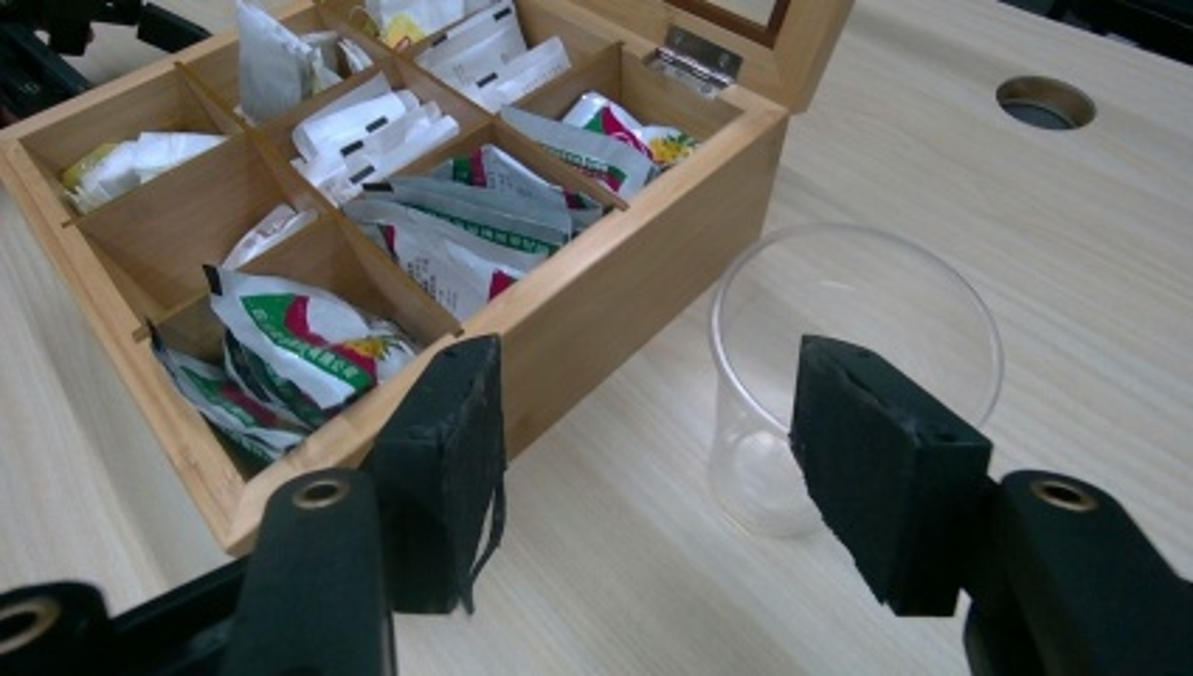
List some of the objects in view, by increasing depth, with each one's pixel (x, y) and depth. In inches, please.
green white packet: [263, 432]; 6.5 in
clear plastic cup: [879, 291]; 6.9 in
green white packet: [313, 339]; 7.3 in
green white packet: [510, 221]; 7.8 in
green white packet: [460, 268]; 8.2 in
green white packet: [611, 161]; 8.8 in
green white packet: [490, 167]; 8.9 in
wooden tea box: [732, 83]; 9.5 in
white packet: [277, 66]; 9.5 in
green white packet: [665, 147]; 9.6 in
white packet: [333, 130]; 10.0 in
white packet: [282, 221]; 10.0 in
yellow packet: [77, 170]; 10.3 in
white packet: [513, 80]; 10.6 in
white packet: [353, 54]; 11.0 in
white packet: [471, 49]; 11.0 in

